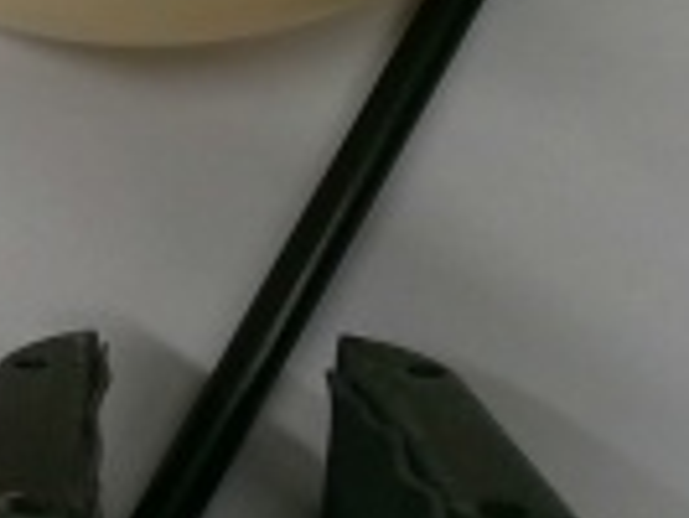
distance the thin black brush handle at (328,240) and the spot at (556,370)
Use meters. Answer: 0.025
distance the spot at (650,266) and the spot at (422,484)
Use meters. Answer: 0.053
distance the spot at (644,277) and the spot at (28,95)
Use meters. Answer: 0.065
distance the spot at (385,396) and the spot at (297,484)
Use meters. Answer: 0.027
depth from camera for the thin black brush handle at (328,240)
Use meters. Answer: 0.115
How far off is the spot at (650,266) from whoever took this picture (meters)? Answer: 0.121
